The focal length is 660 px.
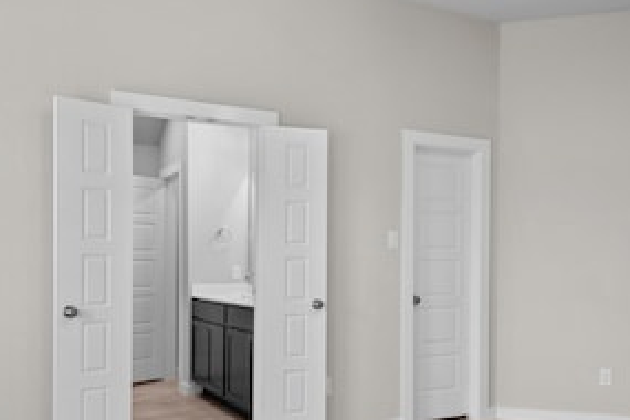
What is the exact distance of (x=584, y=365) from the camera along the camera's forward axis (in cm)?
490

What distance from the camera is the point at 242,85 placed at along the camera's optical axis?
4.34 metres

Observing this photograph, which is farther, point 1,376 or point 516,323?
point 516,323

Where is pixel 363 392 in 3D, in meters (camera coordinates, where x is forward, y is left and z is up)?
(4.58, -0.35, -1.30)

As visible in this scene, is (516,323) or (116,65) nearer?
(116,65)

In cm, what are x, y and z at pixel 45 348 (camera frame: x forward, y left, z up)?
(357, 147, -76)

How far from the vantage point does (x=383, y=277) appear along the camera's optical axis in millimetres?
4731

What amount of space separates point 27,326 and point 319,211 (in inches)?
74.8

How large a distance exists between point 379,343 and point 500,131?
197 cm

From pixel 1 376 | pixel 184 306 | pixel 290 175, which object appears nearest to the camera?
pixel 1 376

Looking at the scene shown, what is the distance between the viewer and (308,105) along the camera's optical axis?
15.0ft

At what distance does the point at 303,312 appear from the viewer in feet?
14.2

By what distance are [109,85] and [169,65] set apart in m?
0.39

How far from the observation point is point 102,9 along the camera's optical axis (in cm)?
392

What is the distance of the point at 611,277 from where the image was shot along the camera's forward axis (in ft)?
16.2

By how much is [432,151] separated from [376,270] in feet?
3.51

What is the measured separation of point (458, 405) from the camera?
16.5 feet

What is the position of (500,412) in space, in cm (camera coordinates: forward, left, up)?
(504, -146, -160)

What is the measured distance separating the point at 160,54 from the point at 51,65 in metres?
0.63

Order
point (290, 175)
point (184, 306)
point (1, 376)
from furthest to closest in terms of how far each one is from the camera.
point (184, 306)
point (290, 175)
point (1, 376)

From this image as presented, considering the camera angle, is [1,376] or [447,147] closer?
[1,376]

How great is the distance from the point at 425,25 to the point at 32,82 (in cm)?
281

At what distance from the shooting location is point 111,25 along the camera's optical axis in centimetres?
395
